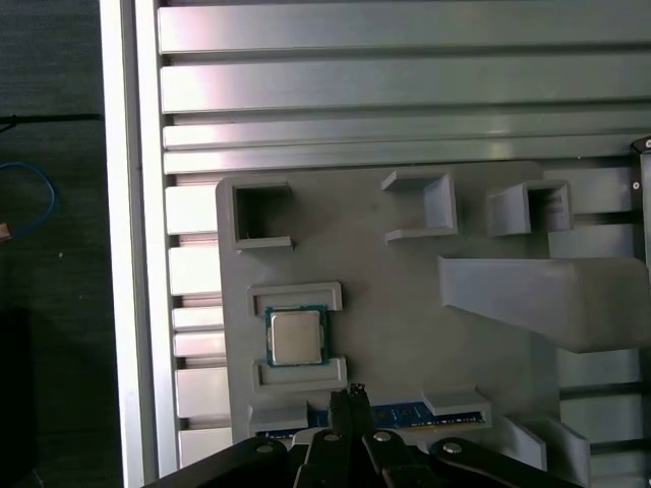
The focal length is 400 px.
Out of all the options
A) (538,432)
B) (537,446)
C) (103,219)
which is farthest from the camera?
(103,219)

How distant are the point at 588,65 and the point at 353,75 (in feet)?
0.54

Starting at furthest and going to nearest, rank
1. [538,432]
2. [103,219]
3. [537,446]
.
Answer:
[103,219] → [538,432] → [537,446]

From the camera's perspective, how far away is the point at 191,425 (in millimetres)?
263

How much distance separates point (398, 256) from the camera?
262 mm

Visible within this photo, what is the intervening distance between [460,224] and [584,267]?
0.463ft

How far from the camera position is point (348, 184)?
0.857 ft

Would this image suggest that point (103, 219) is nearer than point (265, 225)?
No

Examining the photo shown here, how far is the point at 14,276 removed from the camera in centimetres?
108.3

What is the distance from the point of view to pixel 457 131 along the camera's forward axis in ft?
0.89

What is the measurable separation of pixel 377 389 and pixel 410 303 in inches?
2.36

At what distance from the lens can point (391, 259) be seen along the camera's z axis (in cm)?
26.2

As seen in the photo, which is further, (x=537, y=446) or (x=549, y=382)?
(x=549, y=382)

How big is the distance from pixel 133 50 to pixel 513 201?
261 mm

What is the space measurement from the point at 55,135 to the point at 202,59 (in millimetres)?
1079

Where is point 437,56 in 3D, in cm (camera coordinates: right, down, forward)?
(7.7, -13.3, 27.6)

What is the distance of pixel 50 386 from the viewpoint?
107.8 centimetres

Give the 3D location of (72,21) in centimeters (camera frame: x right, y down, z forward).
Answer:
(-70.4, -63.2, 110.6)

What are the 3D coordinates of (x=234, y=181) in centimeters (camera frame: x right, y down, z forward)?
(-5.0, -3.7, 22.0)

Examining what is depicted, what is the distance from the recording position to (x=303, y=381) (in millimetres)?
246

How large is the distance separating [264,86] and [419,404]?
9.07 inches

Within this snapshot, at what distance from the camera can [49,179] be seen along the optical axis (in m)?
1.10
